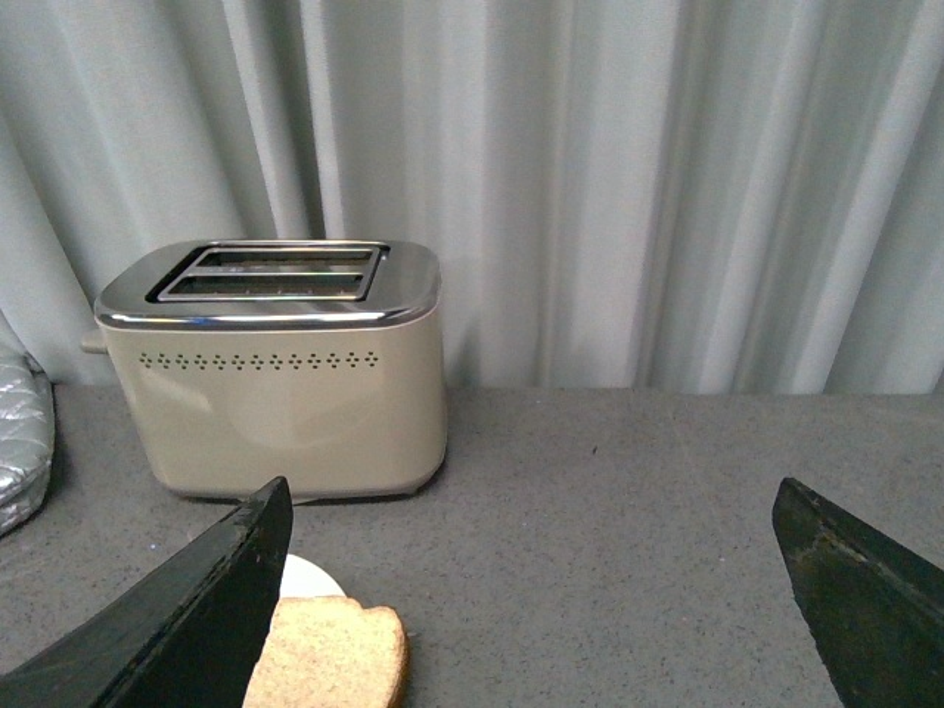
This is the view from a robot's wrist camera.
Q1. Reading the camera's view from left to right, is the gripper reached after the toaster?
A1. yes

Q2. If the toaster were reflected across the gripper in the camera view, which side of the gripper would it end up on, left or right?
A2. right

